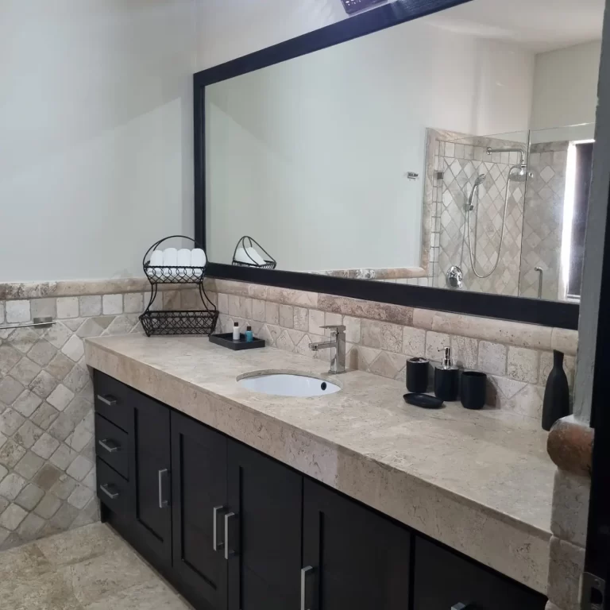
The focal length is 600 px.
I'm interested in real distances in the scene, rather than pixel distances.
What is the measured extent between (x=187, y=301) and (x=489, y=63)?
179 centimetres

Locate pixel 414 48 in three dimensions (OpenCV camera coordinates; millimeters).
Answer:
(369, -867, 2010)

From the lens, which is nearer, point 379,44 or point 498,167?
point 498,167

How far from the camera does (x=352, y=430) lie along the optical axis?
149cm

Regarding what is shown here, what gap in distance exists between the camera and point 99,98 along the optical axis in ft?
8.53

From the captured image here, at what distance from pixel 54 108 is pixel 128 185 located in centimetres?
44

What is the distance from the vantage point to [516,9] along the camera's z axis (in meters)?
1.68

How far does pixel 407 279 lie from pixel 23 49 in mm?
1784

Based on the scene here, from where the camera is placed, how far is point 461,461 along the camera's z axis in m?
1.29

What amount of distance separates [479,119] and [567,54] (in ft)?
1.01

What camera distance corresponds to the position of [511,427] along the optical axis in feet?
5.05

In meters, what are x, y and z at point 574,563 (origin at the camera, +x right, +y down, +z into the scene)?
(0.38, 0.36, 0.84)

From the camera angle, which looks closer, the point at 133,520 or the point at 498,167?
the point at 498,167

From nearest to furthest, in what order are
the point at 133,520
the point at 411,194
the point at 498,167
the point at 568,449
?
the point at 568,449 → the point at 498,167 → the point at 411,194 → the point at 133,520

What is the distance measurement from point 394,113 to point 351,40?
30 centimetres

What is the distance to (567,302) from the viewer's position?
153cm

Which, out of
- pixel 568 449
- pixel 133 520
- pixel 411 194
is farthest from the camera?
pixel 133 520

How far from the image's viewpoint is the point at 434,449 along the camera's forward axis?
136cm

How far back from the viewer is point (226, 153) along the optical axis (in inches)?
112

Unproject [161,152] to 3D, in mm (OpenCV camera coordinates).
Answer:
(-681, -726, 2828)

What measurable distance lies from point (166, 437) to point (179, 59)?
179 cm

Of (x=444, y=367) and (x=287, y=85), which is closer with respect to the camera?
(x=444, y=367)

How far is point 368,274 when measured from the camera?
218 cm
